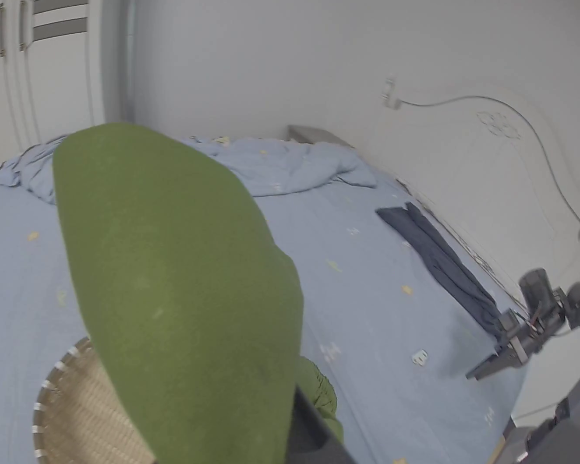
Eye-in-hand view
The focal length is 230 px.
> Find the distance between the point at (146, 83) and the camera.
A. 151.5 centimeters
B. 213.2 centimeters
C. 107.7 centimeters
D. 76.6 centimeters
C.
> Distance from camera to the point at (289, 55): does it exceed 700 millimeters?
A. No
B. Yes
B.
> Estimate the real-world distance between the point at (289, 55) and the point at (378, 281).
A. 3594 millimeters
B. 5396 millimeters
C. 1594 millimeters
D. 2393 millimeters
C.
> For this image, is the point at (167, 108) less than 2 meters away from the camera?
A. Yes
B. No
A.
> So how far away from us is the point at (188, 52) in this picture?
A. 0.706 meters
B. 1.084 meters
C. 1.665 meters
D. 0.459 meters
B.
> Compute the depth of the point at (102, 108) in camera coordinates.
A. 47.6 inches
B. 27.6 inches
B.
